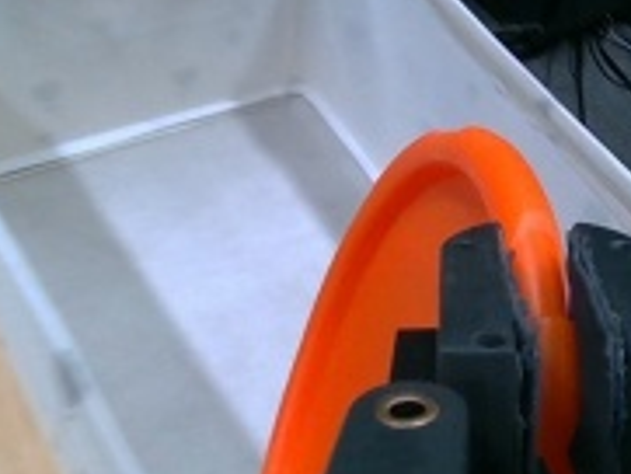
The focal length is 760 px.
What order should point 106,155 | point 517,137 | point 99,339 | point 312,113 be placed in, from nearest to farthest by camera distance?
point 517,137
point 99,339
point 106,155
point 312,113

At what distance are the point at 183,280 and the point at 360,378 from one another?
0.300 m

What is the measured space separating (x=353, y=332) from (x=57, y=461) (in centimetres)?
26.1

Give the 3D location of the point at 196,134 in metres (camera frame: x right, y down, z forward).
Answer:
(-0.083, -0.076, 0.590)

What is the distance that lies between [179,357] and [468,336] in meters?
0.418

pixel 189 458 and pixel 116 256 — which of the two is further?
pixel 116 256

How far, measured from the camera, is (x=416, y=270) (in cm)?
21.3

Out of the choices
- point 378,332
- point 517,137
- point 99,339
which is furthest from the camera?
point 99,339

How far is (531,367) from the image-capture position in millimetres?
83

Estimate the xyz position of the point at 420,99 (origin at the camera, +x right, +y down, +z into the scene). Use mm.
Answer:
(72, -94, 513)

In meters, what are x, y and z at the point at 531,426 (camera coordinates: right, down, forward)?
(0.024, 0.021, 0.082)

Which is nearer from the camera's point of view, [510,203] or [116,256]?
[510,203]

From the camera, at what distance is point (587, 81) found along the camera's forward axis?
183.8cm

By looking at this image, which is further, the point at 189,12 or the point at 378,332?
the point at 189,12

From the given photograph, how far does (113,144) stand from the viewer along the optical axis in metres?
0.572

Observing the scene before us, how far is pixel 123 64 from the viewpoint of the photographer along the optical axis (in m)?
0.531

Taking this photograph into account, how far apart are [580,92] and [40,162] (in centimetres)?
154.2

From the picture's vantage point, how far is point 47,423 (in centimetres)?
39.9

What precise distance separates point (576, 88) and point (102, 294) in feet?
5.202

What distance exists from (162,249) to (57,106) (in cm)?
11.3

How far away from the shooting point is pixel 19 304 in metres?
0.297

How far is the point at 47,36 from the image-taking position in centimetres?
48.6

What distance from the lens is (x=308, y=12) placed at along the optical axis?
56.2 centimetres
